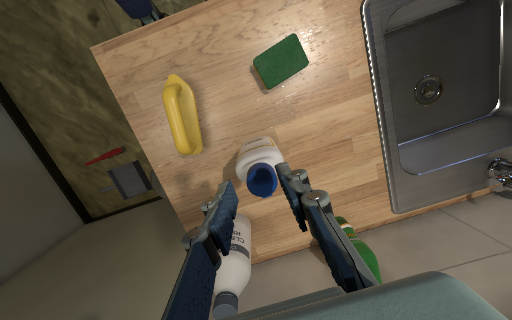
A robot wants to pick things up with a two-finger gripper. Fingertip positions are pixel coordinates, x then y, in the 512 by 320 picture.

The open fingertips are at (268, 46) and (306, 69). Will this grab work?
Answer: Yes

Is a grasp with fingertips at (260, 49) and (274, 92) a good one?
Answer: Yes

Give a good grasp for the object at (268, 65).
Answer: [[268, 43], [289, 84]]

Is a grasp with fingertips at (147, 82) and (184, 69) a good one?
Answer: No

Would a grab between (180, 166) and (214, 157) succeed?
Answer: No

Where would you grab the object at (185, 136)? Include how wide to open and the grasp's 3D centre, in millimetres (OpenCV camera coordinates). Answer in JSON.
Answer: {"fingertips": [[162, 125], [199, 114]], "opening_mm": 75, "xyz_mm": [-146, -77, 369]}

